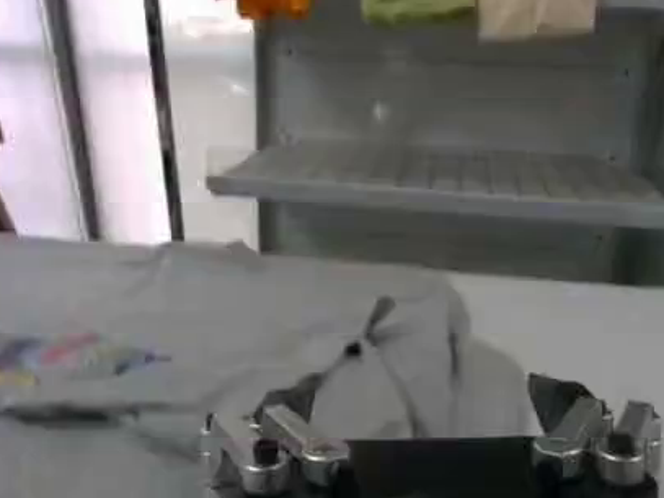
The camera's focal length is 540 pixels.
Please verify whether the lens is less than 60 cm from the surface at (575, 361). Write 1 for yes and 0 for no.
1
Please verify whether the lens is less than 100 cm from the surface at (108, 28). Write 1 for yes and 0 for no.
0
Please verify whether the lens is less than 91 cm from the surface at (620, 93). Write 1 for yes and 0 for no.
0
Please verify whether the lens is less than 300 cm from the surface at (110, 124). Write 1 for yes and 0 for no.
1
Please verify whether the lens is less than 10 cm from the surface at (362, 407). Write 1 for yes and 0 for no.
0
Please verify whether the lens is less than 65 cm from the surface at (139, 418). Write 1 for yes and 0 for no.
1
